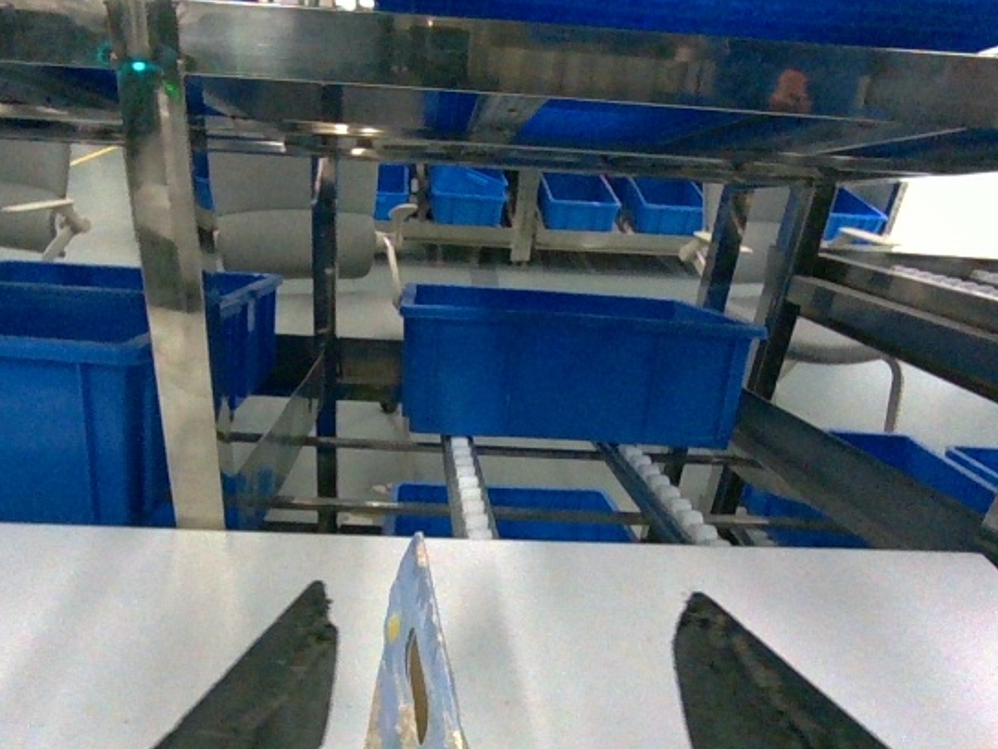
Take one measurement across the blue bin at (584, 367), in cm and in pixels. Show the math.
Physical size ≈ 43.9 cm
Edges: (405, 357), (742, 377)
Size in pixels = √((742 − 405)² + (377 − 357)²) = 338 px
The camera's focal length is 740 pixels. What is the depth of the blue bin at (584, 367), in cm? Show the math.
Distance from the camera = focal length × physical size / size in pixels = 740 × 43.9 / 338 = 96.1 cm
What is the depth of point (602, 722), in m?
0.416
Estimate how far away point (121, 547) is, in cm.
53.0
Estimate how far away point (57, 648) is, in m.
0.449
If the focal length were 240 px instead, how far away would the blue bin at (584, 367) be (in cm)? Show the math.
Distance from the camera = focal length × physical size / size in pixels = 240 × 43.9 / 338 = 31.2 cm
